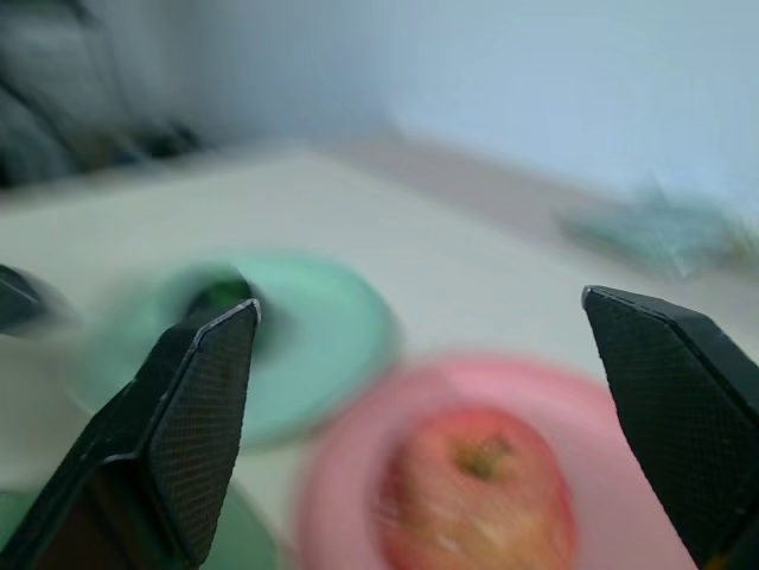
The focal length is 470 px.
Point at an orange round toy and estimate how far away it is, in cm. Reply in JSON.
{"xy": [476, 492], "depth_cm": 18.5}
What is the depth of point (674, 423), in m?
0.072
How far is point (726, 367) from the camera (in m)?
0.065
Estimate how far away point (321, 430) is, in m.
0.261
